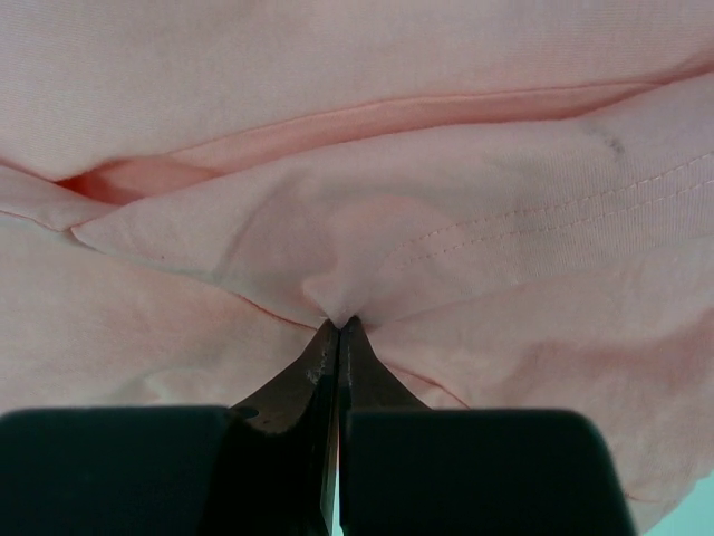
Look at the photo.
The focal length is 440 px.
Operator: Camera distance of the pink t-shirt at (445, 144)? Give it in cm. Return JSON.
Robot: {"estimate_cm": 13.1}
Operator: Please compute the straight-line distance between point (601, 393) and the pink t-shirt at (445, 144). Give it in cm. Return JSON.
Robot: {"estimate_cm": 12.2}
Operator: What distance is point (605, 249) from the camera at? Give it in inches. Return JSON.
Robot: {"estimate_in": 5.8}
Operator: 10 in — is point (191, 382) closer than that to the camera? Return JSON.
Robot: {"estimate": true}
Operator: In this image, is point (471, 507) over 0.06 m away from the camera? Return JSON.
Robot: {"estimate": false}
